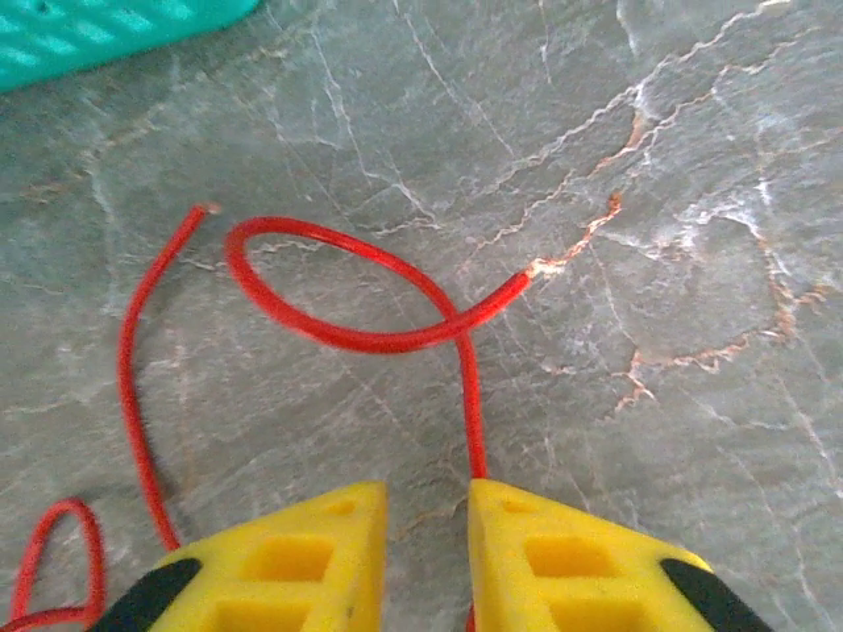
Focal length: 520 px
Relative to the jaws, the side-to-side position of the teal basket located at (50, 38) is 9 centimetres to the left.
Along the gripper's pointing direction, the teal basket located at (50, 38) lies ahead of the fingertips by 6 centimetres.
